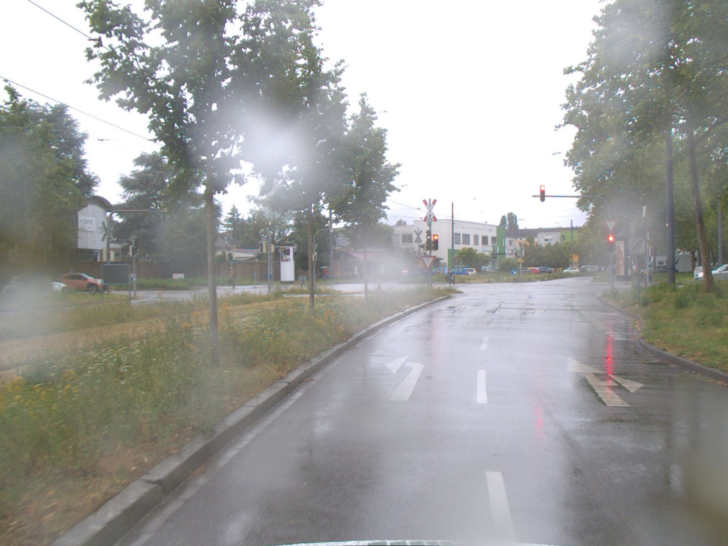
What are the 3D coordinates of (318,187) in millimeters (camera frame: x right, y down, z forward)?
(-1071, -1910, 17221)

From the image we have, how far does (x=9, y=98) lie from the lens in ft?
69.1

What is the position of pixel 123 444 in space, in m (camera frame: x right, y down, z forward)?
(-1.77, 1.20, 5.47)

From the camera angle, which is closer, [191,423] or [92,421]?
[92,421]

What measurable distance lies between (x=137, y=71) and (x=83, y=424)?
5597mm

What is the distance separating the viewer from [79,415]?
19.6 ft

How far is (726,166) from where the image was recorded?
3834 centimetres

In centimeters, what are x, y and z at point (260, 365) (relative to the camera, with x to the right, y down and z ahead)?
(-143, 122, 1029)

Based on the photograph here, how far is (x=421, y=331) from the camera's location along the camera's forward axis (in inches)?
1458

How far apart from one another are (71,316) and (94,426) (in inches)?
651

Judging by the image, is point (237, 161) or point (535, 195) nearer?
point (237, 161)

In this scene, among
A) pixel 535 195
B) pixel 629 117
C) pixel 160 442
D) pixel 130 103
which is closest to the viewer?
pixel 160 442

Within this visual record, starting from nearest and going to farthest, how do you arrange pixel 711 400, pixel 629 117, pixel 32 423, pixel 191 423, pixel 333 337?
pixel 32 423 < pixel 191 423 < pixel 711 400 < pixel 333 337 < pixel 629 117

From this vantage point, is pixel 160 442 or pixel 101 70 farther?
pixel 101 70

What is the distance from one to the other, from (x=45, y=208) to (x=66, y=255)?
5787 centimetres

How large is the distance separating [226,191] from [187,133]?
102 centimetres

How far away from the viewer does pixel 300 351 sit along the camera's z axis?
11.4m

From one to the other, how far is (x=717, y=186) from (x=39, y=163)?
125ft

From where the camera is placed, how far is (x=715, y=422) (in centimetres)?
735

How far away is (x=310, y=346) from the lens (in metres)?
11.5

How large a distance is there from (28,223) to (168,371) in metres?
16.5

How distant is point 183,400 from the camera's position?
7.18m

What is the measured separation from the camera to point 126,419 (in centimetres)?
571
